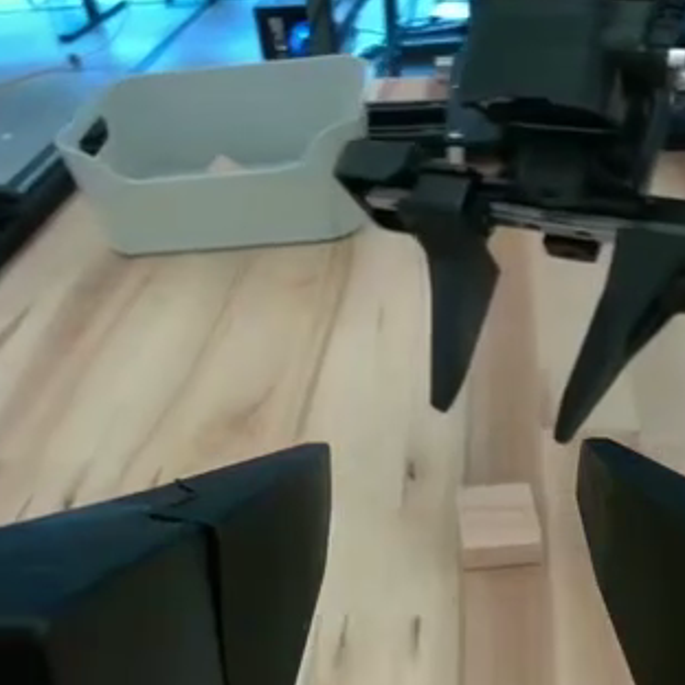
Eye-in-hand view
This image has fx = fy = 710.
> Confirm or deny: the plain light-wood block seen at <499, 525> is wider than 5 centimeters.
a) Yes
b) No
b
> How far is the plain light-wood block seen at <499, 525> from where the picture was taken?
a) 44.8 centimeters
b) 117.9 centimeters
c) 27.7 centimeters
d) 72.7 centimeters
c
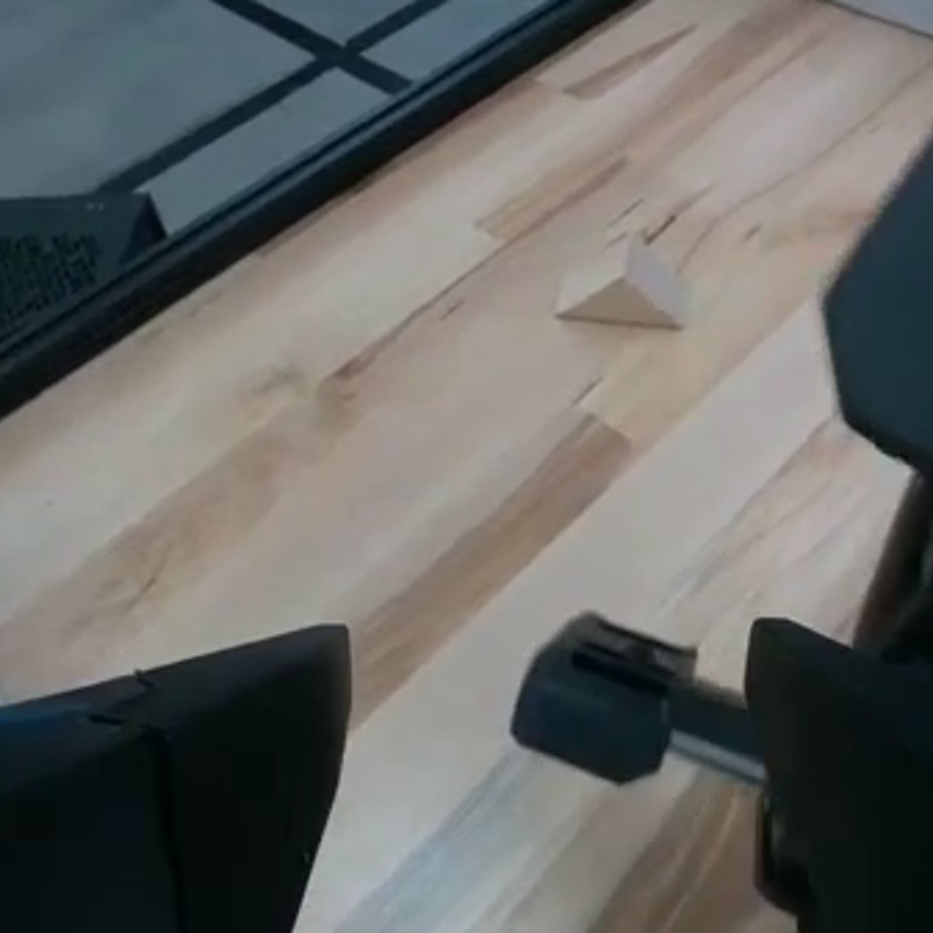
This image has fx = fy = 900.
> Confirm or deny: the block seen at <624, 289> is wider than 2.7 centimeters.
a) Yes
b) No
a
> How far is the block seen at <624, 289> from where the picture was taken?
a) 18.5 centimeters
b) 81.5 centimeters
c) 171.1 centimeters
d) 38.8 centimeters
d
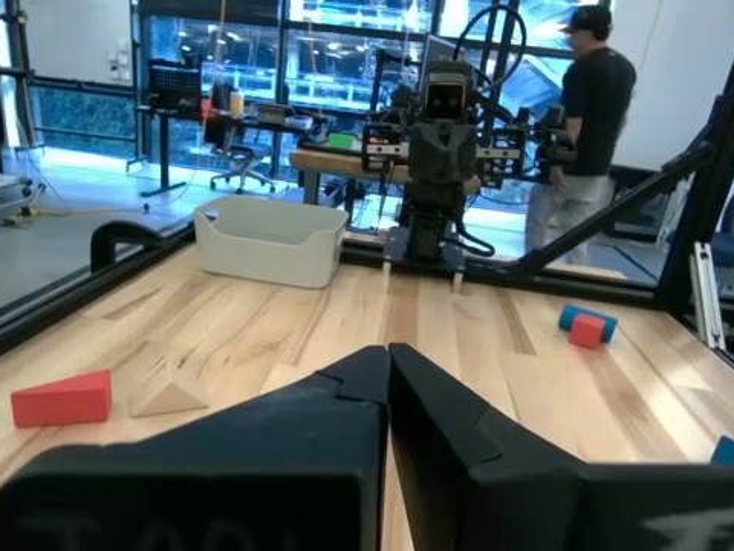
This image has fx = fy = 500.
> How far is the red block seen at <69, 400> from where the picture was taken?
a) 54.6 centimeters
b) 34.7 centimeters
b
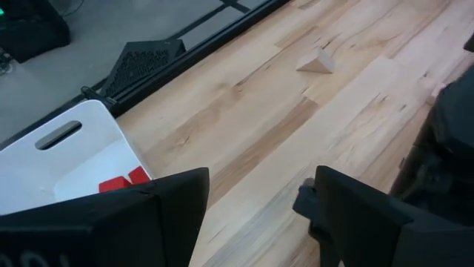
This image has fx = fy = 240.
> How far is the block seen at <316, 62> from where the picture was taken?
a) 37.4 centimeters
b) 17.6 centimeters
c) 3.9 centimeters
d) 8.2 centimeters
a
